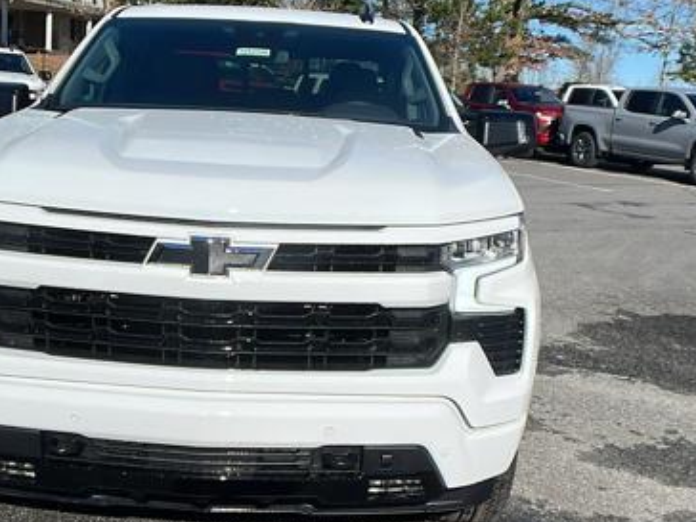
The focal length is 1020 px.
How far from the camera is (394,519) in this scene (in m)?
3.18

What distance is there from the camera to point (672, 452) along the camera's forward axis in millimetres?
4970

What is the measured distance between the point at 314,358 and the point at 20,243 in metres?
0.92

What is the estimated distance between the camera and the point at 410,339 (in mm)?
3009

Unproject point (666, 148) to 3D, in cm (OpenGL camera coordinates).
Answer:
(657, 233, -2151)

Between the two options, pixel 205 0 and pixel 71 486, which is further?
pixel 205 0

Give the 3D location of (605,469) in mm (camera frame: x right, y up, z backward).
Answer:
(1153, -938, -4632)

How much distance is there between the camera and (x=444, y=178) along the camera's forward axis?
3272 mm

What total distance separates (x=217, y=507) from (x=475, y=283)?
1017 mm

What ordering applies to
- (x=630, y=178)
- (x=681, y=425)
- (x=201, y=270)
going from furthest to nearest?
(x=630, y=178)
(x=681, y=425)
(x=201, y=270)

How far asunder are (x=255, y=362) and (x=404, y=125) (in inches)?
66.5

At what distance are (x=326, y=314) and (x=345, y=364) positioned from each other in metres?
0.17

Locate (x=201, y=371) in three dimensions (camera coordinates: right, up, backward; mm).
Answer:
(-422, -319, -2902)

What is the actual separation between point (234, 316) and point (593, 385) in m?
3.59

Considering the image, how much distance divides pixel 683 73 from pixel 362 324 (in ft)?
120

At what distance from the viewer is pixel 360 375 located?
2971mm

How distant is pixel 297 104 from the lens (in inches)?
175

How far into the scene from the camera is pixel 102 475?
9.58ft

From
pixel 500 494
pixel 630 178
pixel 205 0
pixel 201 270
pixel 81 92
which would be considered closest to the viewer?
pixel 201 270

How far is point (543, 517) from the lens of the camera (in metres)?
4.03

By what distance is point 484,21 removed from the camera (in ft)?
101

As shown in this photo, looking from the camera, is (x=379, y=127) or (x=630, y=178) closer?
(x=379, y=127)

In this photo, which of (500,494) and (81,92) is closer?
(500,494)
